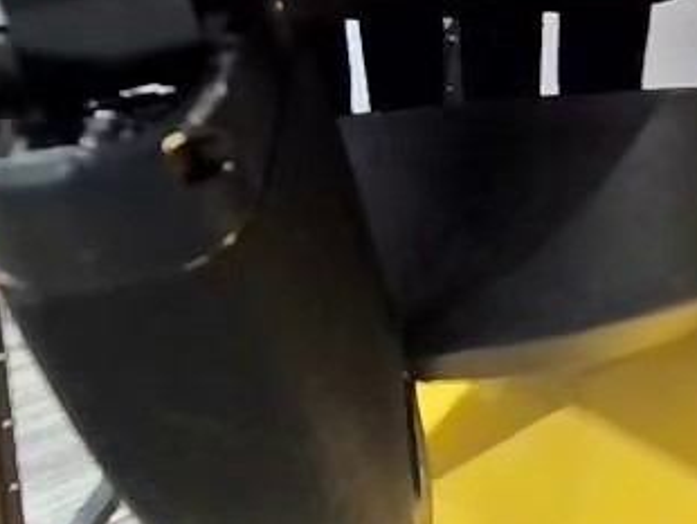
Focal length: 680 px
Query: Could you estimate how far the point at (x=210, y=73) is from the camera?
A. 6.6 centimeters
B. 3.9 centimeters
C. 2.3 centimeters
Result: A
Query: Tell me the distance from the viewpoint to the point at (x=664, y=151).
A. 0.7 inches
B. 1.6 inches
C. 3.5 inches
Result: C
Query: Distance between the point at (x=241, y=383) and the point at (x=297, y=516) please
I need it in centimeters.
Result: 2.1 centimeters
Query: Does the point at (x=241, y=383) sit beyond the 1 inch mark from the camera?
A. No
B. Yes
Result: B
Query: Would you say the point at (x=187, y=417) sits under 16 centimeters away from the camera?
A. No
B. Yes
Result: B
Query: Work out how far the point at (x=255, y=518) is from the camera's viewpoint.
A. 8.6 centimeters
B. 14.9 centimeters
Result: A
